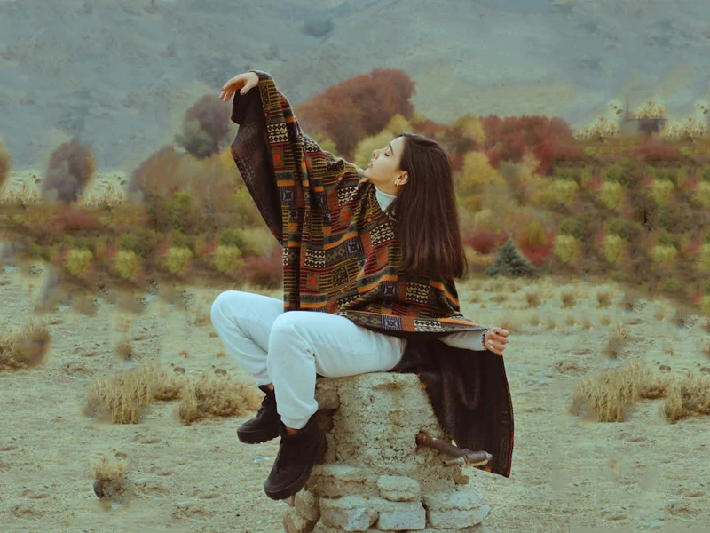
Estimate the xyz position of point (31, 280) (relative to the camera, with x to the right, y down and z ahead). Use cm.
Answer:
(-471, 20, 1402)

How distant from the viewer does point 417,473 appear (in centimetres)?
451

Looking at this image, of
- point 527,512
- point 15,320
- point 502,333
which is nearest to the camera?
point 502,333

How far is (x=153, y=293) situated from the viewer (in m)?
14.0

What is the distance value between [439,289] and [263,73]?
54.0 inches

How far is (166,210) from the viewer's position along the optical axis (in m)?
17.6

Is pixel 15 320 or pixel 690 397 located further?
pixel 15 320

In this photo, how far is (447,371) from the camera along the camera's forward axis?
14.8ft

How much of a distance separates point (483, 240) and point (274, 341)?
551 inches

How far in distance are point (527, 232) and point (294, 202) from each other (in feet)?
45.3

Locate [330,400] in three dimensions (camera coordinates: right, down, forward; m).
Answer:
(-0.11, 0.62, 4.48)

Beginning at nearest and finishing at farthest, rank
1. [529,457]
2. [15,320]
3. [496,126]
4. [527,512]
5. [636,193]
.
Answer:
[527,512], [529,457], [15,320], [636,193], [496,126]

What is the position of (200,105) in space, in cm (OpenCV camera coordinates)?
(-375, -390, 2328)

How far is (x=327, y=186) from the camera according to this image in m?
4.85

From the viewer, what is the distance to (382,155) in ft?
14.9

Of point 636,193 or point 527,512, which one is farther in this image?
point 636,193

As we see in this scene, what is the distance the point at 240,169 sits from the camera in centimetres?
495

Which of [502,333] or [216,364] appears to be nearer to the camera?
[502,333]

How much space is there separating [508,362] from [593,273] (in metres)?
5.58

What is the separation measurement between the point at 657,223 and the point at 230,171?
905 cm

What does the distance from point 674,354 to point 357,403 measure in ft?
21.7

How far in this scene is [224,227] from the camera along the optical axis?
1772 centimetres

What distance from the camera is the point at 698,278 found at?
39.2ft
